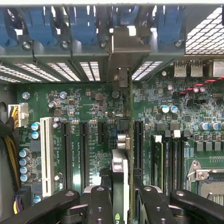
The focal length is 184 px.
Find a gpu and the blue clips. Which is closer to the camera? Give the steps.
Gpu: at (119, 178), depth ≈ 12.5 cm
Blue clips: at (80, 25), depth ≈ 8.5 cm
Comparison: 8.5 < 12.5
Closer: blue clips
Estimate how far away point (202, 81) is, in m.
0.204
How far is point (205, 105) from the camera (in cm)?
21.2
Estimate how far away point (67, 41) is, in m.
0.097
